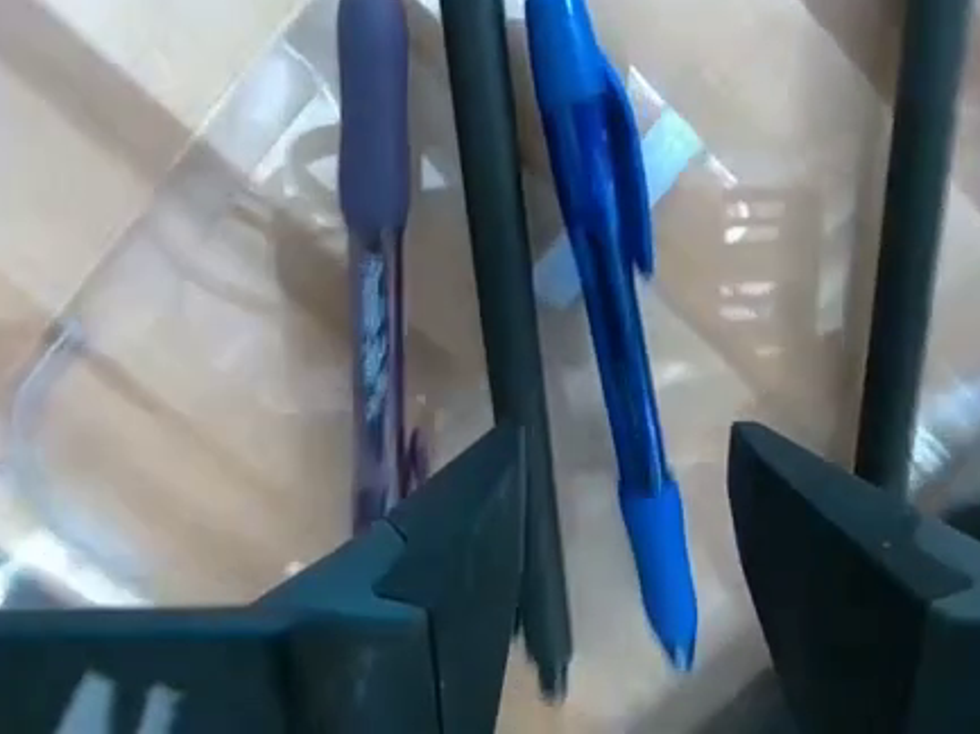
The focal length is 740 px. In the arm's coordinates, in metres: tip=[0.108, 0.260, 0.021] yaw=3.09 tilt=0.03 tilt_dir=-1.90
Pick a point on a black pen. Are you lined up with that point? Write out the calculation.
Black pen: at (492, 259)
Spot straight below the gripper: (623, 382)
Error right in the image: about -0.022 m
Error up in the image: about 0.024 m
Image right, in the arm's axes = (cos(yaw), sin(yaw)) = (cos(3.09), sin(3.09)) = (-0.999, 0.052)
Image up, in the arm's axes = (-sin(yaw), cos(yaw)) = (-0.052, -0.999)
Move = error right * image right + error up * image up = -0.022 * (-0.999, 0.052) + 0.024 * (-0.052, -0.999) = (0.021, -0.025) m
Goal = tip + move = (0.108, 0.260) + (0.021, -0.025) = (0.129, 0.235) m
Length of the move = sqrt(0.021^2 + (-0.025)^2) = 0.033 m
Lined up (within 0.02 m)? 0.033 >= 0.02, so no
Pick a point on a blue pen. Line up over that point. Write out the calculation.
Blue pen: at (598, 214)
Spot straight below the gripper: (623, 382)
Error right in the image: about -0.005 m
Error up in the image: about 0.031 m
Image right, in the arm's axes = (cos(yaw), sin(yaw)) = (cos(3.09), sin(3.09)) = (-0.999, 0.052)
Image up, in the arm's axes = (-sin(yaw), cos(yaw)) = (-0.052, -0.999)
Move = error right * image right + error up * image up = -0.005 * (-0.999, 0.052) + 0.031 * (-0.052, -0.999) = (0.003, -0.031) m
Goal = tip + move = (0.108, 0.260) + (0.003, -0.031) = (0.111, 0.229) m
Length of the move = sqrt(0.003^2 + (-0.031)^2) = 0.031 m
Already lined up (within 0.02 m)? 0.031 >= 0.02, so no
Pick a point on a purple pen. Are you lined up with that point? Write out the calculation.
Purple pen: at (372, 214)
Spot straight below the gripper: (623, 382)
Error right in the image: about -0.043 m
Error up in the image: about 0.031 m
Image right, in the arm's axes = (cos(yaw), sin(yaw)) = (cos(3.09), sin(3.09)) = (-0.999, 0.052)
Image up, in the arm's axes = (-sin(yaw), cos(yaw)) = (-0.052, -0.999)
Move = error right * image right + error up * image up = -0.043 * (-0.999, 0.052) + 0.031 * (-0.052, -0.999) = (0.041, -0.033) m
Goal = tip + move = (0.108, 0.260) + (0.041, -0.033) = (0.149, 0.227) m
Length of the move = sqrt(0.041^2 + (-0.033)^2) = 0.053 m
Lined up (within 0.02 m)? 0.053 >= 0.02, so no
